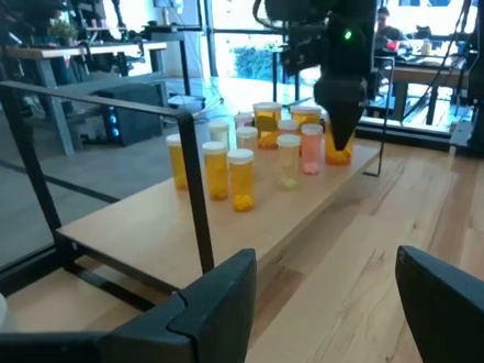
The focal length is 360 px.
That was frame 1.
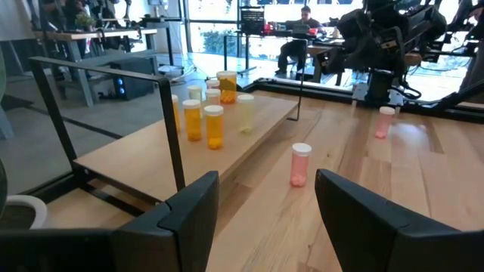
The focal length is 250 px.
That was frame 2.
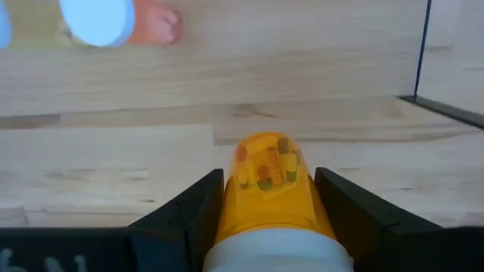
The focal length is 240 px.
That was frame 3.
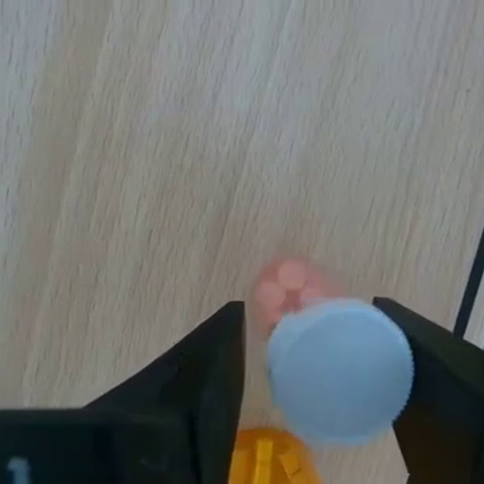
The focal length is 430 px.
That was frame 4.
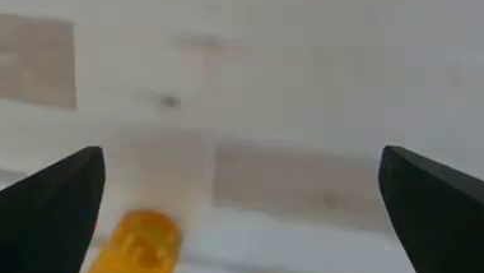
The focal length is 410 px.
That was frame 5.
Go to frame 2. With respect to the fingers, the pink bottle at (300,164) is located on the right.
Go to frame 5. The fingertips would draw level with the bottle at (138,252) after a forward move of 6.6 cm.
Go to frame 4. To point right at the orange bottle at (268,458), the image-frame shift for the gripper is down.
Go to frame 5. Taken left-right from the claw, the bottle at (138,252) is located 4.4 cm to the left.
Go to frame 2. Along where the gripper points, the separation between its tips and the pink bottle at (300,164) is 21.1 cm.
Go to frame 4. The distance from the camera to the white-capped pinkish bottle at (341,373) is 7.9 cm.
